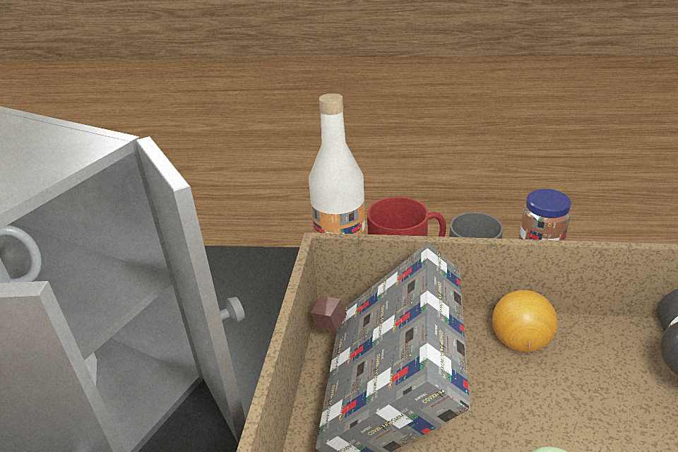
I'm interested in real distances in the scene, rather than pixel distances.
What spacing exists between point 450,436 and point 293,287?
25.1 centimetres

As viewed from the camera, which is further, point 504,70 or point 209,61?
point 209,61

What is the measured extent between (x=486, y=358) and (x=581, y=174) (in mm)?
2087

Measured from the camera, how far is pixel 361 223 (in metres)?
0.789

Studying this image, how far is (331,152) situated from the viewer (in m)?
0.728

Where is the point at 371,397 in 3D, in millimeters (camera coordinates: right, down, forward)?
(33, 173, 560)

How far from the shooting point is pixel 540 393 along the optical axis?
0.676 m

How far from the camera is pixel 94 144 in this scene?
52.8cm

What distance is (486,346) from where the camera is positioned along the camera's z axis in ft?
2.436

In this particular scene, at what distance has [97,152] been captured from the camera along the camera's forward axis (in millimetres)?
512

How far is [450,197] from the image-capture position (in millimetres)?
2454

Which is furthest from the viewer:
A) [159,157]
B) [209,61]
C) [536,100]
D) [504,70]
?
[209,61]

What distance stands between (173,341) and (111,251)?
0.450 ft

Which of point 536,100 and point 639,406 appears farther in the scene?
point 536,100

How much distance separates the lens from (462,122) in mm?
3088

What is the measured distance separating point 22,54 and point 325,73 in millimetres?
2567

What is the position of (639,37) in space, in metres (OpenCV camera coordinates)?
(2.029, -1.275, 3.763)
